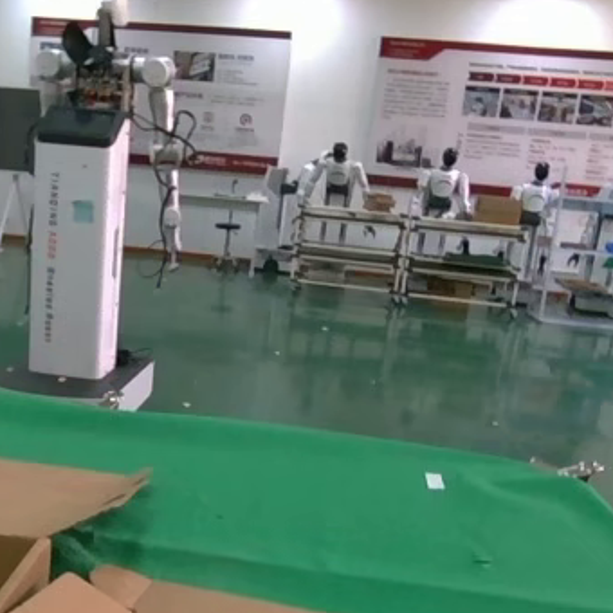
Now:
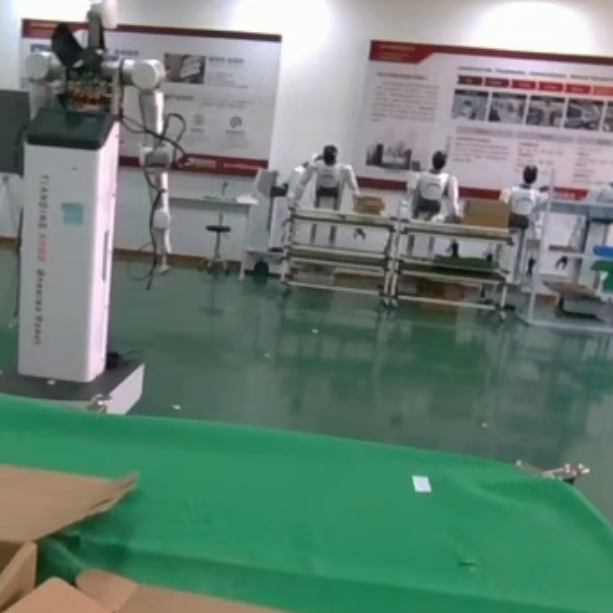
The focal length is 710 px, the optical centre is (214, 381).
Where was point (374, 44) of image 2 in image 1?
[384, 40]
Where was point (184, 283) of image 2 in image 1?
[194, 281]
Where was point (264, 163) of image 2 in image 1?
[273, 160]
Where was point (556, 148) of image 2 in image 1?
[568, 145]
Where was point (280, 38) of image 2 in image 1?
[290, 35]
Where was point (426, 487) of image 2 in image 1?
[439, 485]
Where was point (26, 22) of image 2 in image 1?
[36, 20]
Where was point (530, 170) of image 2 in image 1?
[542, 167]
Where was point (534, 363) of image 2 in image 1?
[545, 361]
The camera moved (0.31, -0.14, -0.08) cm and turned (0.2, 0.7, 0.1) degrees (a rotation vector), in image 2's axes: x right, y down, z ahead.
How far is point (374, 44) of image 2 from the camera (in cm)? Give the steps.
Match in image 1: (384, 40)
Lens distortion: small
Corrected for the turn = (384, 40) rotated by (-0.2, -0.7, -0.1) degrees = (374, 44)
Disparity in x = 374 - 374 = 0 px, too small to triangulate
Depth ≈ 640.2 cm
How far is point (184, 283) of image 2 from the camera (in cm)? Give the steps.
Match in image 1: (194, 281)
Lens distortion: small
Corrected for the turn = (194, 281) rotated by (-0.2, -0.7, -0.1) degrees = (185, 284)
Disparity in x = 185 - 184 = 1 px, too small to triangulate
Depth ≈ 621.4 cm
